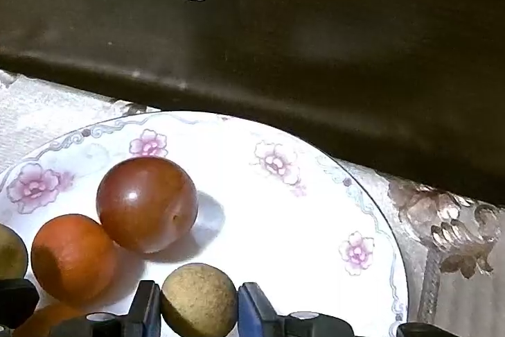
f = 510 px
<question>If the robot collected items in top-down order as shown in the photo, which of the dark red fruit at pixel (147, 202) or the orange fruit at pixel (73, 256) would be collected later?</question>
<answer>the orange fruit</answer>
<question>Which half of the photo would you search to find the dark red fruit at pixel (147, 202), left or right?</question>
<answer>left</answer>
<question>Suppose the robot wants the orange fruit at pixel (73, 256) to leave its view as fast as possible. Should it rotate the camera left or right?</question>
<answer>right</answer>
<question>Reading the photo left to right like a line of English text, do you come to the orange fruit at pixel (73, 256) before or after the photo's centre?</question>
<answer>before</answer>
